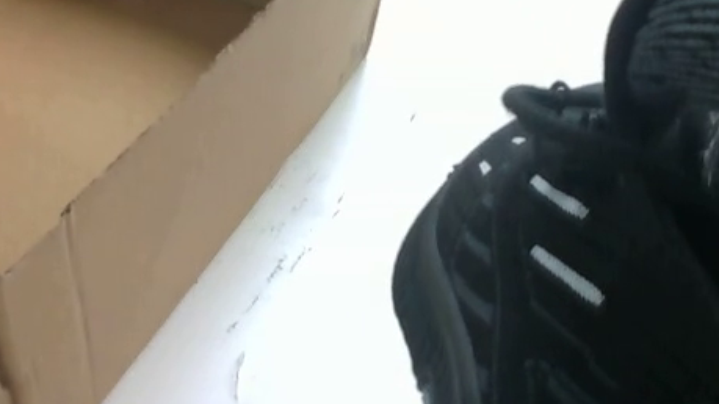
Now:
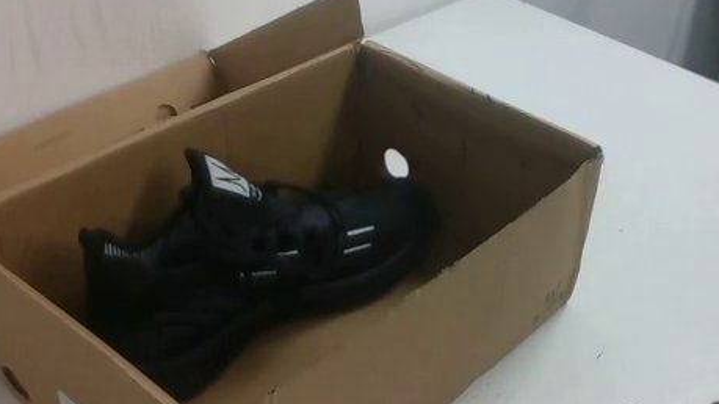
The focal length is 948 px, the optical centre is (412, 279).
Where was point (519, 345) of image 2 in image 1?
[321, 115]
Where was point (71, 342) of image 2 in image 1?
out of view
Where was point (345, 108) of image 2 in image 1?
out of view
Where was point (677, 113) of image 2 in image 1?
out of view
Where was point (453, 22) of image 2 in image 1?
out of view
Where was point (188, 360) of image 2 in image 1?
out of view
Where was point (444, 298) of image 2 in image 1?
[253, 59]
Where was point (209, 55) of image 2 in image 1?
out of view
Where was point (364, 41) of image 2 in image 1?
out of view
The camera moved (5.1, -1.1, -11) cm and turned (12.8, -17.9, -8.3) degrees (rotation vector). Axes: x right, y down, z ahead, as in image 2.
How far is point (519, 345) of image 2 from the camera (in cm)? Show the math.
Same point in image 1: (321, 115)
Lens distortion: small
Without the rotation = (321, 115) rotated by (-12.8, 17.9, 8.3) degrees = (630, 339)
Shift in x = 630 - 519 = 111 px
Pixels from centre = 630 - 412 = 218 px
Depth = (focal length * move right - pixels from centre * move ahead) / shift = (948 * 5.1 - 218 * (-11)) / 111 = (4834.8 - (-2398)) / 111 = 7232.8 / 111 = 65.2 cm
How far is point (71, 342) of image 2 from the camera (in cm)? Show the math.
Same point in image 1: out of view, so can't triangulate
Depth by eye ≈ 45.7 cm
